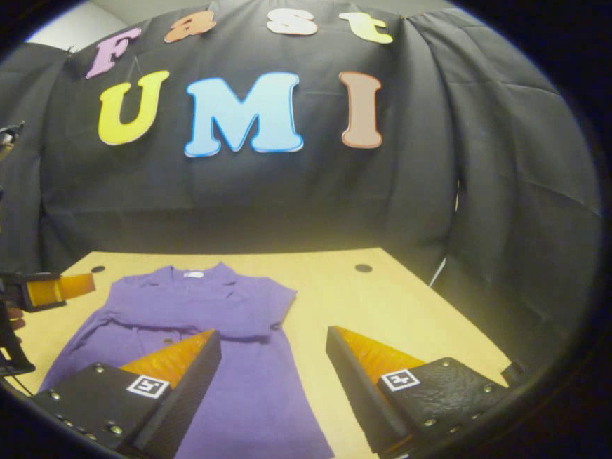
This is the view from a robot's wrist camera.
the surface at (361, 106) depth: 0.609 meters
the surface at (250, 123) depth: 0.576 meters
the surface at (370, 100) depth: 0.608 meters
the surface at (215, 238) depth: 0.683 meters
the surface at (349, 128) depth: 0.630 meters
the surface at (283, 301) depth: 0.449 meters
